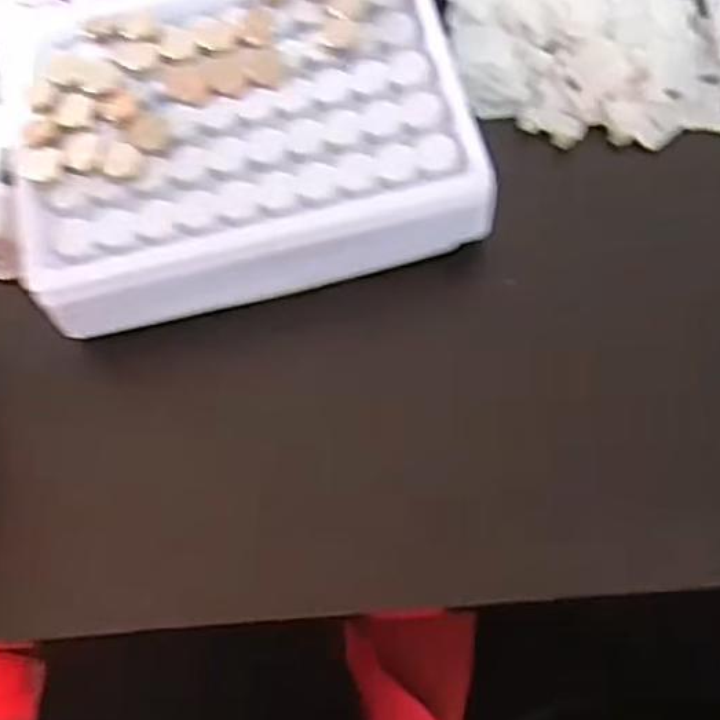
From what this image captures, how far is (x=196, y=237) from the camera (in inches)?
10.03

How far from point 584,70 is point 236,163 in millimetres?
117

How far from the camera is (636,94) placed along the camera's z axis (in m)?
0.287

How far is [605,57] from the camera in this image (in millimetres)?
289

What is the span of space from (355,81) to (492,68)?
5.4 centimetres

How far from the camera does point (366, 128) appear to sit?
26.3 centimetres

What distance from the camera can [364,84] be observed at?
26.8cm

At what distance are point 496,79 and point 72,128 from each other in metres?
0.133

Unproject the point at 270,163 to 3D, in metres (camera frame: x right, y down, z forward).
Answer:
(-0.026, -0.056, 0.261)

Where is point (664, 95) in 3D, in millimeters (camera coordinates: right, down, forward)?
(97, -84, 289)

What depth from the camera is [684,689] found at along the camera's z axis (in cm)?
48.5

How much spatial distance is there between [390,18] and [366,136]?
1.68 inches

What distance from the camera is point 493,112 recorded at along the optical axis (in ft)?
0.966

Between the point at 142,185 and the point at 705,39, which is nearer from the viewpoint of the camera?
the point at 142,185

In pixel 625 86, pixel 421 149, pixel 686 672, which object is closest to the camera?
pixel 421 149

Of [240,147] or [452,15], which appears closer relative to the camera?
[240,147]

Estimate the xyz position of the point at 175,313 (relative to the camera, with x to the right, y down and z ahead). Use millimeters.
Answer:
(-55, -14, 274)

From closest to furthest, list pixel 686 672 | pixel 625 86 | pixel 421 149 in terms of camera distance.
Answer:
pixel 421 149
pixel 625 86
pixel 686 672

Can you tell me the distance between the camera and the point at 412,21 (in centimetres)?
27.6

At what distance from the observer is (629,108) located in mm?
287

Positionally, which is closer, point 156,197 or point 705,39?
point 156,197

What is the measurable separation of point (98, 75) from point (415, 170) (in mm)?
99

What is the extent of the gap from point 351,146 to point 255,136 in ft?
0.093
